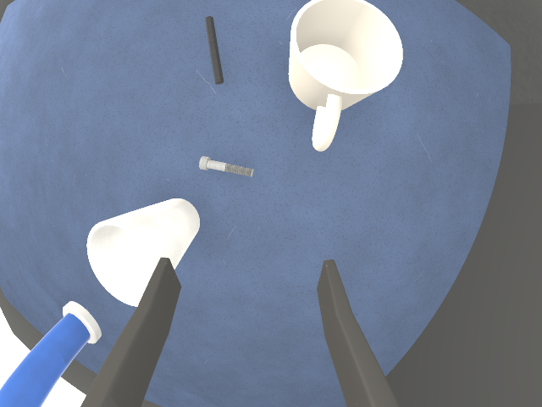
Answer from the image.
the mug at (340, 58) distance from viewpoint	18cm
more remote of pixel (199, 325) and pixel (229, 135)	pixel (199, 325)
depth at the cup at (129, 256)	17cm
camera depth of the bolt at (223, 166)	21cm
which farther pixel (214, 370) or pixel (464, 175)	pixel (214, 370)
